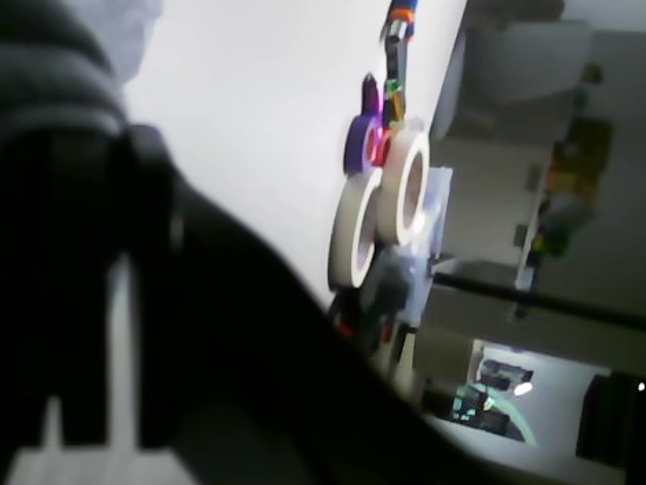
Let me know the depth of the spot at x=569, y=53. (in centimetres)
372.8 cm
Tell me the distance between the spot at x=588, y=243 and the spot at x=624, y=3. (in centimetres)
124.6 cm
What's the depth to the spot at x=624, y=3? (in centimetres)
370.6 cm
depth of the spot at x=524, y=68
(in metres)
3.773 m
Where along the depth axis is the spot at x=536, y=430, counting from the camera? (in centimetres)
494.8 cm
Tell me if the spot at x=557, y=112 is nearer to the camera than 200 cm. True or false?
false
